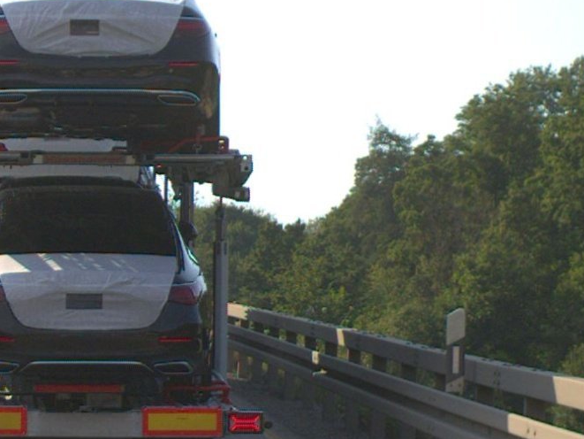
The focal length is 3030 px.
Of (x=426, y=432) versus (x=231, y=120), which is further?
(x=426, y=432)

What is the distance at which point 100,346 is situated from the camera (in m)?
20.7

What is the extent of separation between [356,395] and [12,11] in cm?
1011

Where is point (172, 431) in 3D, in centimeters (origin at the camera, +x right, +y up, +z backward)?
(-82, -145, -2085)

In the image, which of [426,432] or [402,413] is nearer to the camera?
[426,432]

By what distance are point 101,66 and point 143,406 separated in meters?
3.12

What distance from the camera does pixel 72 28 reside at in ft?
67.9

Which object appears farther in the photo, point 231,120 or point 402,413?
point 402,413

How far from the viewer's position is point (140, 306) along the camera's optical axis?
20730 mm

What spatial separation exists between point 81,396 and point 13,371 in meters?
1.62

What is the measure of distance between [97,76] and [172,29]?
61 centimetres

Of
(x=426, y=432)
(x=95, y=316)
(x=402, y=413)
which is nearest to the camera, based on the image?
(x=95, y=316)

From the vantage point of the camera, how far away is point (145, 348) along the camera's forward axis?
22.5 meters

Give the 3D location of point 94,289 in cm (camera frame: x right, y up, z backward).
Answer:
(-135, -48, -2065)

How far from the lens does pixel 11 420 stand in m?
20.8

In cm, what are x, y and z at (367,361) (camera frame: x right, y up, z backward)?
(66, -123, -2645)

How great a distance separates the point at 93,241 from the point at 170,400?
1.60 m

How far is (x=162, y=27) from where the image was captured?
68.1ft

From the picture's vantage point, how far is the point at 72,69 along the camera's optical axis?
67.6ft

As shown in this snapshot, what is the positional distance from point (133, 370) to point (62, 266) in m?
0.89

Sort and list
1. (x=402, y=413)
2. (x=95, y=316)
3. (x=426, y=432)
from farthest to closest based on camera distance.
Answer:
(x=402, y=413) > (x=426, y=432) > (x=95, y=316)

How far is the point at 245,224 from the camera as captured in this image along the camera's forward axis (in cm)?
2448

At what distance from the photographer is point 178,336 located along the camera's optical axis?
20793mm
